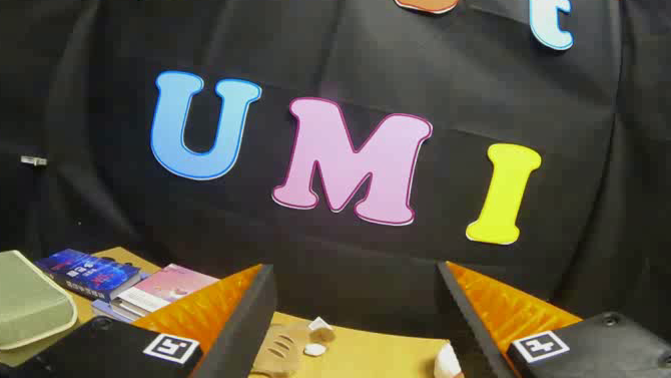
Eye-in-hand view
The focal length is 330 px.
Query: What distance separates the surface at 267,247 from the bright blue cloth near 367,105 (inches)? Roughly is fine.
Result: no bright blue cloth visible
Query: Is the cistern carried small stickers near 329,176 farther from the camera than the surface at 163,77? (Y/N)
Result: cistern carried small stickers not visible
Query: what's the real distance the surface at 609,169 to the surface at 458,13
Report lengths in inches. Roughly is fine.
Result: about 28in
Query: Depth to the books near 113,277, please. Report lengths in inches. Roughly is fine.
Result: about 24in
Query: How far would I have to move to get from the surface at 311,168 to the surface at 353,114 in a straight line (inches)? Roughly is fine.
Result: about 7in
